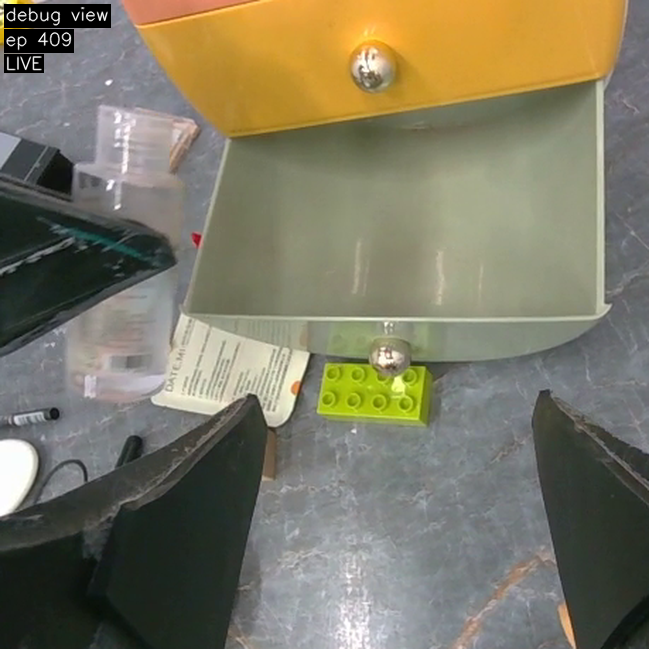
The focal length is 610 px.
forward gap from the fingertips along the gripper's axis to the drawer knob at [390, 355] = 115 mm
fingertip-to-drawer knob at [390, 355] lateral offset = left 5 mm
